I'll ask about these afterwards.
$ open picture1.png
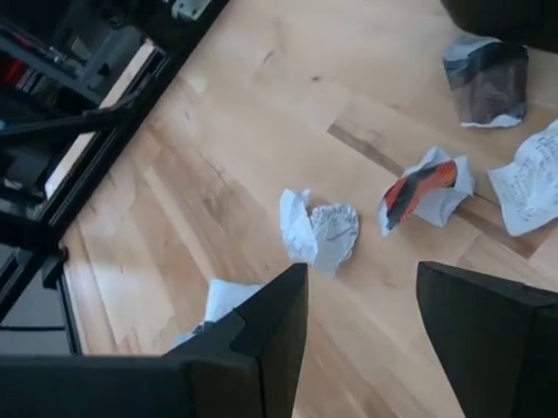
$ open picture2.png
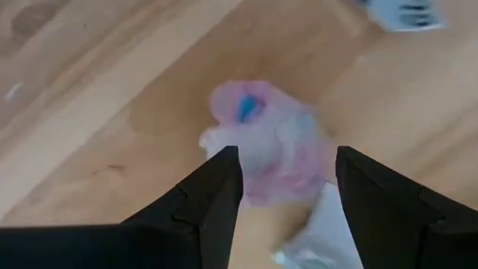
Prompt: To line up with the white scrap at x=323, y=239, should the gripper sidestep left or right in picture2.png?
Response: right

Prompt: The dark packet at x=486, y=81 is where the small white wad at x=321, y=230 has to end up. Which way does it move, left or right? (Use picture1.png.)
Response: right

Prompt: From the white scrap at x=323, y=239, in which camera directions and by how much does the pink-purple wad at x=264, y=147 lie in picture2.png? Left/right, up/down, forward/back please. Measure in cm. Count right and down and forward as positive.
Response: [-3.0, -5.3, -4.0]

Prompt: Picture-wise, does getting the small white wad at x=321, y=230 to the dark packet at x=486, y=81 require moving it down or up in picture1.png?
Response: up

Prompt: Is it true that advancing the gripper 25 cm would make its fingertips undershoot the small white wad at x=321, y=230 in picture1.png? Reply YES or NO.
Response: NO

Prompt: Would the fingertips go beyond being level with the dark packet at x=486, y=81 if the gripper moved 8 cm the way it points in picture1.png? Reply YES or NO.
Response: NO

